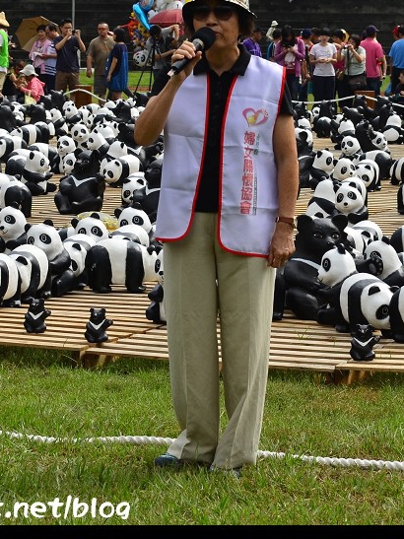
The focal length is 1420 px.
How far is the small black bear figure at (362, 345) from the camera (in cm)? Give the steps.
Edges: (363, 323), (363, 361)
Physical span ≈ 20.7 cm
Apparent span = 361 - 323 = 38 px
Depth = focal length × physical span / apparent span = 1420 × 20.7 / 38 = 773.5 cm
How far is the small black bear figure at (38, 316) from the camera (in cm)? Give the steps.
Edges: (36, 297), (36, 334)
Physical span ≈ 21.8 cm
Apparent span = 334 - 297 = 37 px
Depth = focal length × physical span / apparent span = 1420 × 21.8 / 37 = 836.6 cm
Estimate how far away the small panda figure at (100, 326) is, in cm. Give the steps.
Edges: (98, 308), (98, 344)
Physical span ≈ 21.3 cm
Apparent span = 344 - 308 = 36 px
Depth = focal length × physical span / apparent span = 1420 × 21.3 / 36 = 840.2 cm
